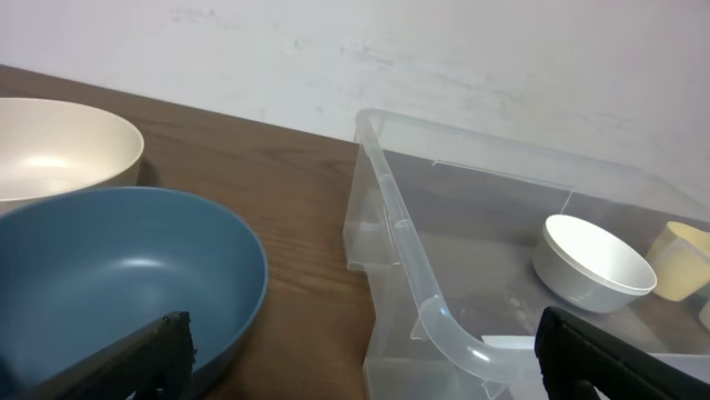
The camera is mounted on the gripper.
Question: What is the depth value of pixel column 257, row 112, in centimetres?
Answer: 56.3

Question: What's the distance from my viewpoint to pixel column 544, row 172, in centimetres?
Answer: 39.9

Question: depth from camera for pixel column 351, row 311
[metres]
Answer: 0.307

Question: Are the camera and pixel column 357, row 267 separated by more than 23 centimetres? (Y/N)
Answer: Y

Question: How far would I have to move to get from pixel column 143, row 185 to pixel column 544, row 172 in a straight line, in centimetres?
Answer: 42.8

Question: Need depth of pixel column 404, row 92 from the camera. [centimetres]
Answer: 55.6

